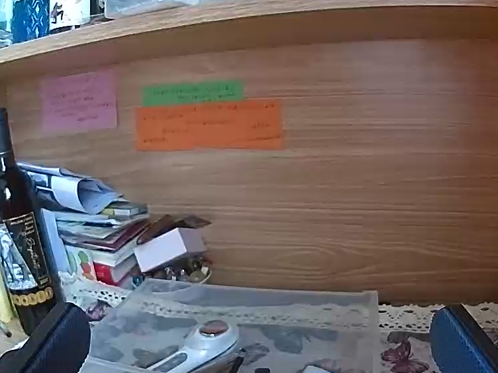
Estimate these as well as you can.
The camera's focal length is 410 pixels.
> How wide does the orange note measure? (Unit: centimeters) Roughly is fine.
6
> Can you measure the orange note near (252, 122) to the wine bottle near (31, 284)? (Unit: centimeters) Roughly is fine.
34
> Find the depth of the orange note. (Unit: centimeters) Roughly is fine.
51
